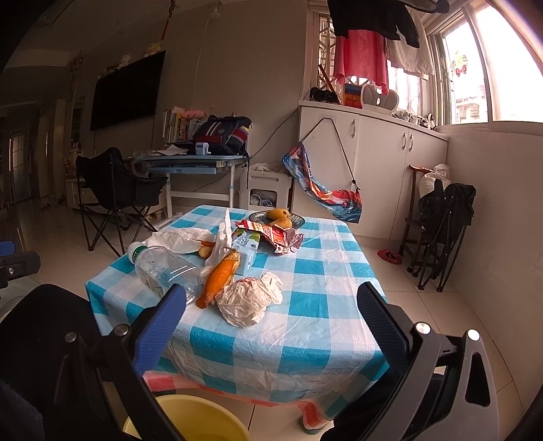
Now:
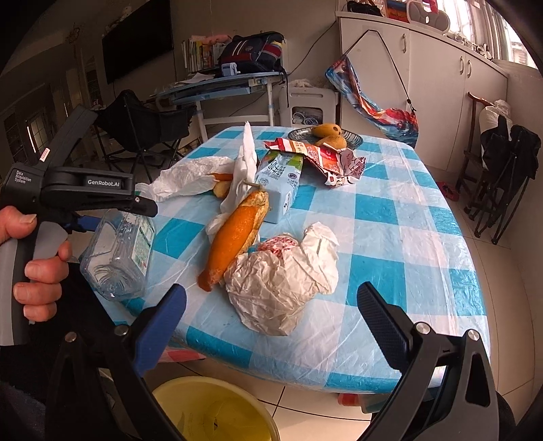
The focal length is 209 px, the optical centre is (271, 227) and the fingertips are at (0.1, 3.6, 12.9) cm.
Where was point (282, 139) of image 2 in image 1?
[246, 221]
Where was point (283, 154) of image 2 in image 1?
[247, 231]
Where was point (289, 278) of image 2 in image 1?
[256, 293]
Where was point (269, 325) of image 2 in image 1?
[245, 320]
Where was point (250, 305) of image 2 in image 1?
[234, 309]
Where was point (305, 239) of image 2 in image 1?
[263, 277]
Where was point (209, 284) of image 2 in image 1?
[205, 302]
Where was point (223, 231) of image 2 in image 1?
[215, 272]
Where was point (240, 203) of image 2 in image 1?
[223, 258]
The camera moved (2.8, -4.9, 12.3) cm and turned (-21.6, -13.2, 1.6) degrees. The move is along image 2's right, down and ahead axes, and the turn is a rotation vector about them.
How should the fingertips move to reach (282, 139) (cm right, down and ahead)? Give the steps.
In image 1: (246, 221)
Lens distortion: too large to triangulate
Depth ≈ 28.0 cm
Right of the camera ≈ 1.5 cm
Down from the camera ≈ -12.5 cm
Offset = (right, down, depth) - fingertips = (1.5, -12.5, 28.0) - (0.1, 3.6, 12.9) = (1.4, -16.1, 15.1) cm
Would closing now pinch that exact spot? no
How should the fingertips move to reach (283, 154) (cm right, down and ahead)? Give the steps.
In image 1: (247, 231)
Lens distortion: too large to triangulate
Depth ≈ 26.8 cm
Right of the camera ≈ 1.6 cm
Down from the camera ≈ -9.8 cm
Offset = (right, down, depth) - fingertips = (1.6, -9.8, 26.8) - (0.1, 3.6, 12.9) = (1.5, -13.4, 13.9) cm
Would closing now pinch that exact spot? no
